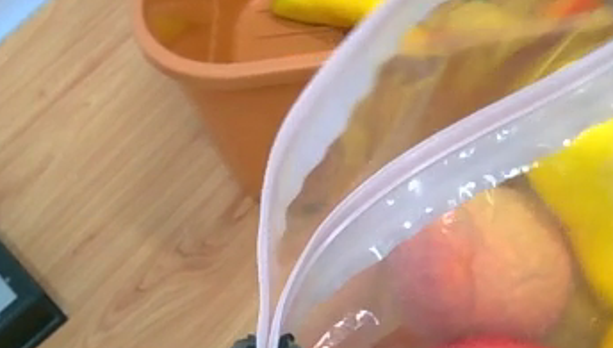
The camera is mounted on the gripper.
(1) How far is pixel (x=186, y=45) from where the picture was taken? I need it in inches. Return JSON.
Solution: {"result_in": 21.0}
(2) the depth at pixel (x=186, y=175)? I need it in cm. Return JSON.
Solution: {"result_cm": 59.9}
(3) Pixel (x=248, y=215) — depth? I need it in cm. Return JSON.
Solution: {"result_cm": 56.4}
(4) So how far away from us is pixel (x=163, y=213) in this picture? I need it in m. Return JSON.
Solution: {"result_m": 0.580}
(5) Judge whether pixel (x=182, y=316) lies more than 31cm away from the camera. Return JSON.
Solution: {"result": true}
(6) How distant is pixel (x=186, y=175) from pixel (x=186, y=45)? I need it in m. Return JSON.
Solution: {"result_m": 0.110}
